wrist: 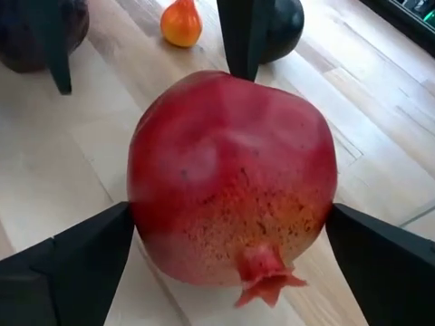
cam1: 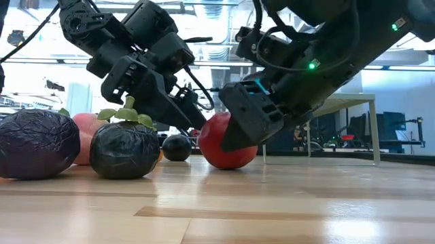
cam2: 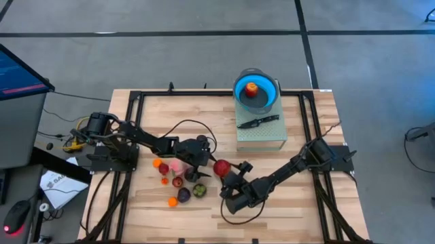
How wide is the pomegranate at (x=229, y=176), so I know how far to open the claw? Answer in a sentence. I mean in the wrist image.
The true width of the pomegranate at (x=229, y=176) is 66 mm.

